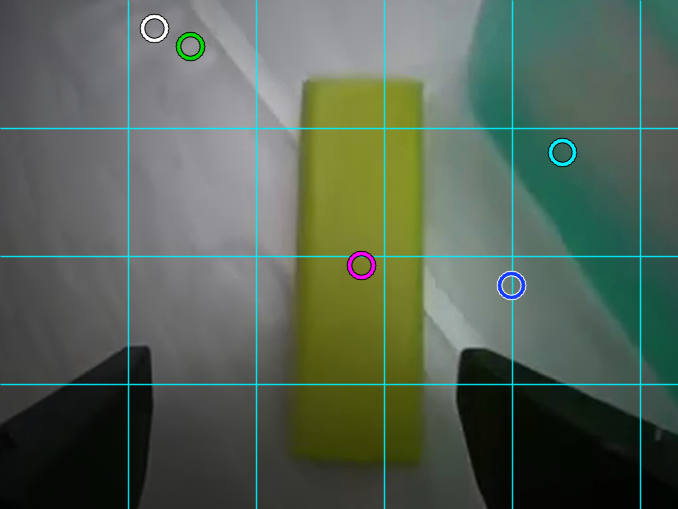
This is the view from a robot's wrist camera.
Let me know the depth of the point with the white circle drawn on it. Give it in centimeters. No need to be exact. 15 centimetres
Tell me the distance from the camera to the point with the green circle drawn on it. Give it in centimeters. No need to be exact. 15 centimetres
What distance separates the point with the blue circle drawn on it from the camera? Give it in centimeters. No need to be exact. 15 centimetres
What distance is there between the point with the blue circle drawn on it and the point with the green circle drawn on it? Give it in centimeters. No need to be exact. 9 centimetres
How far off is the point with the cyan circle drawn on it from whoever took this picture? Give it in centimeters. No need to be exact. 14 centimetres
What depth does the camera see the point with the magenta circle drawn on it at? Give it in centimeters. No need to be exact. 13 centimetres
